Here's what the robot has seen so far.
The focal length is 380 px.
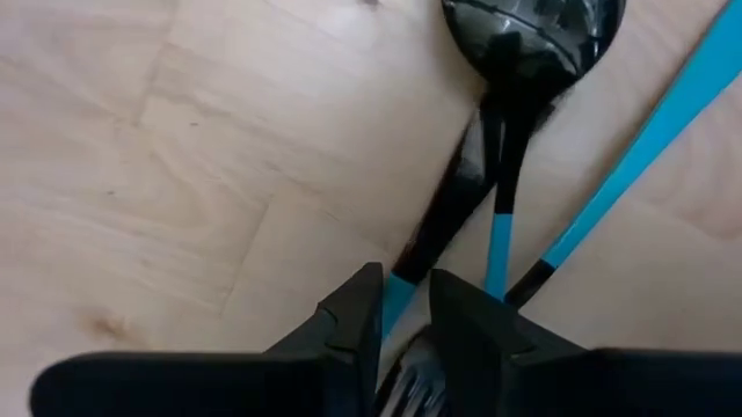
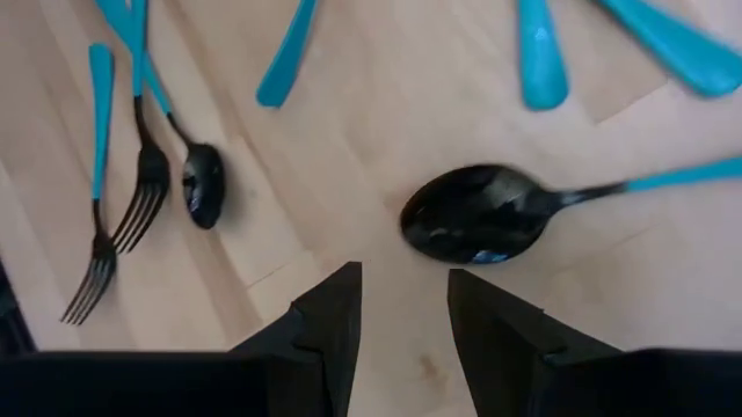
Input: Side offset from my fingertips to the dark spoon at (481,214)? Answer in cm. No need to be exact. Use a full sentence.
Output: Measured left/right from the fingertips, the dark spoon at (481,214) sits 3 centimeters to the right.
